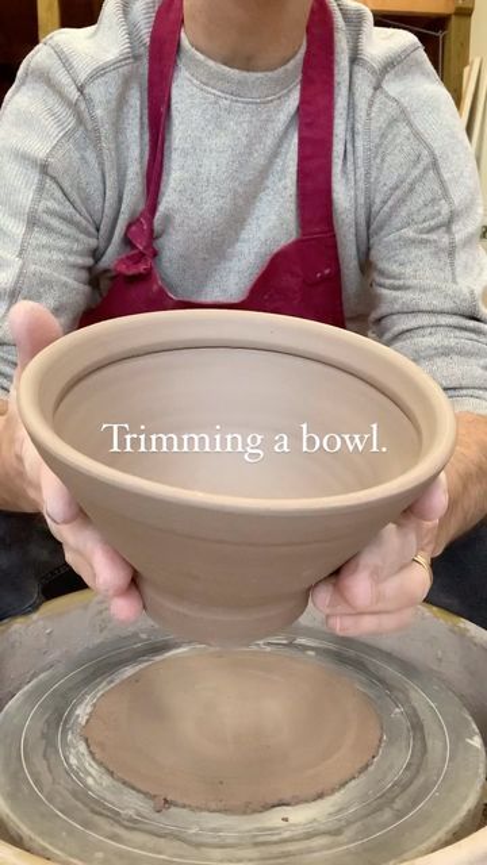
I want to know how far the clay disc on wheel head located at (236, 731) is from the camera. Measure in millimetres. Roughly is fine. -> 1001
Ranking the apron knot and the ceramic bowl by distance from the camera, which comes out farther? -> apron knot
Point (161, 430) vs point (294, 133): is the first one nearer the camera? -> Yes.
Taking depth into account, what's the distance between the ceramic bowl located at (234, 456) and the apron knot located at (141, 248) in millimetres? Roughly is fine. -> 373
Between point (322, 348) and point (33, 181), which is at greater depth? -> point (33, 181)
Please determine how far apart the clay disc on wheel head located at (236, 731) and point (322, 348) are. Measure in millimetres. Roughly is fine. -> 252
